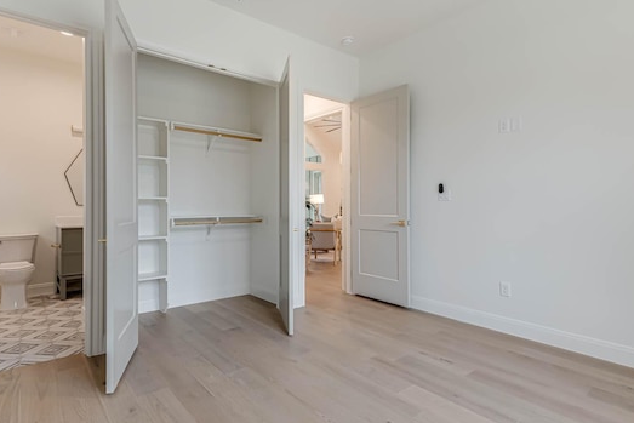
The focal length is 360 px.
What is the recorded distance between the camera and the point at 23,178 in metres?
4.10

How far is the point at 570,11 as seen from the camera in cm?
281

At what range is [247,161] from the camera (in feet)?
14.5

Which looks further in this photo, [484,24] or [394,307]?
[394,307]

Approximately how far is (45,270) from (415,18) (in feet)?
16.9

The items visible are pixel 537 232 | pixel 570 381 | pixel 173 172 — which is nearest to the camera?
pixel 570 381

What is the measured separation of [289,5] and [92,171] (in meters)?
2.23

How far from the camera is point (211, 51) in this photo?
123 inches

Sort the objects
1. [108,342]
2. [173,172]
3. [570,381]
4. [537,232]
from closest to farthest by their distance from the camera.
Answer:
[108,342] < [570,381] < [537,232] < [173,172]

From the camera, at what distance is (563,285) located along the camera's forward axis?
9.59ft

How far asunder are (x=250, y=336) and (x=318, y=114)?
9.99ft

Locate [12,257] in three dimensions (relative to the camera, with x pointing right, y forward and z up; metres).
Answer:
(-3.47, 3.83, -0.52)

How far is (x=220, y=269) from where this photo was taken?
4126 millimetres

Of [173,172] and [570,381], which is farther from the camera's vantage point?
[173,172]

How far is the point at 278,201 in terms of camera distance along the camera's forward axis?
152 inches

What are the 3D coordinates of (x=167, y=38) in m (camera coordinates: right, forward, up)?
(-1.25, 2.84, 1.45)

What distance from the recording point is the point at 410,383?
2277mm

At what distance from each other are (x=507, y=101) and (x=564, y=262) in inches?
54.9

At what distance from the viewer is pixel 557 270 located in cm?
294

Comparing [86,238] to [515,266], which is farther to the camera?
[515,266]

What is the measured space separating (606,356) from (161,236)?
3739 millimetres

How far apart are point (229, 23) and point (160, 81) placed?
1.02m

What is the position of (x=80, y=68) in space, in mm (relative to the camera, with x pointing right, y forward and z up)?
(-3153, 4458, 1907)
